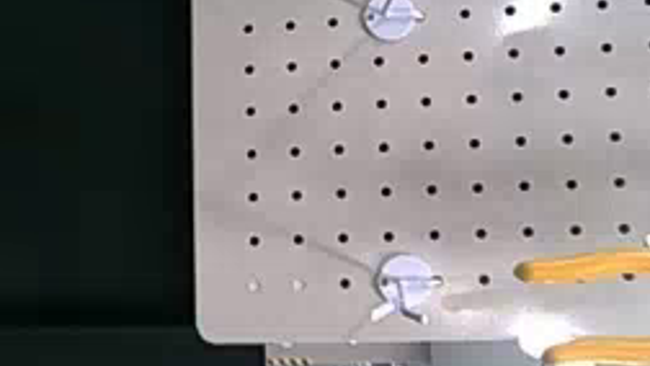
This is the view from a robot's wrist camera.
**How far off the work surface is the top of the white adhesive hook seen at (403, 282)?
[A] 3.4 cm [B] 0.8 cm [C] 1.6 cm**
A

